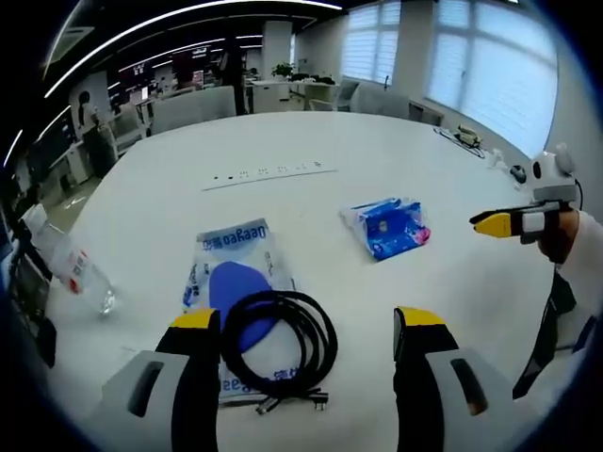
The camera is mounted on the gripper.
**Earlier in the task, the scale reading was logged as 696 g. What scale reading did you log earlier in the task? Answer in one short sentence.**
The scale reading logged earlier was 696 g.

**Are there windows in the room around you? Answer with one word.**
Yes

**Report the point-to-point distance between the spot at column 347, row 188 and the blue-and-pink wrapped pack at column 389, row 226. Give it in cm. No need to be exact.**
Best guess: 12 centimetres.

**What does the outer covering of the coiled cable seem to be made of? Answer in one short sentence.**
It seems to be made of black rubber or plastic.

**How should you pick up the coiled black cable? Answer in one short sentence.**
Grip several of its loops together so the coil doesn't come undone.

